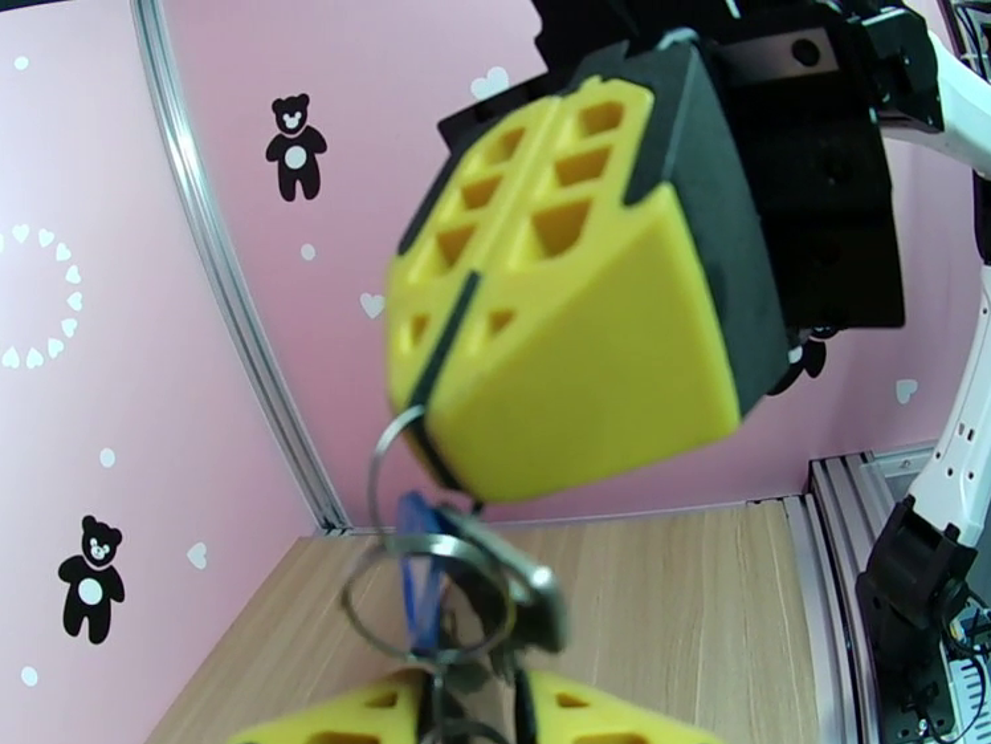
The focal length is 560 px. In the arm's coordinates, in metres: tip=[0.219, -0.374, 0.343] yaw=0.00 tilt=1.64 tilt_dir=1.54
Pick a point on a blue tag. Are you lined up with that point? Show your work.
Blue tag: at (415, 519)
Spot straight below the gripper: (486, 690)
Error right in the image ≈ 0.002 m
Error up in the image ≈ -0.002 m
Image right, in the arm's axes = (cos(yaw), sin(yaw)) = (cos(0.00), sin(0.00)) = (1.000, 0.000)
Image up, in the arm's axes = (-sin(yaw), cos(yaw)) = (0.000, 1.000)
Move = error right * image right + error up * image up = 0.002 * (1.000, 0.000) + (-0.002) * (0.000, 1.000) = (0.002, -0.002) m
New position = tip + move = (0.219, -0.374) + (0.002, -0.002) = (0.221, -0.376) m
Length of the move = sqrt(0.002^2 + (-0.002)^2) = 0.003 m
Lined up (within 0.02 m)? 0.003 < 0.02, so yes
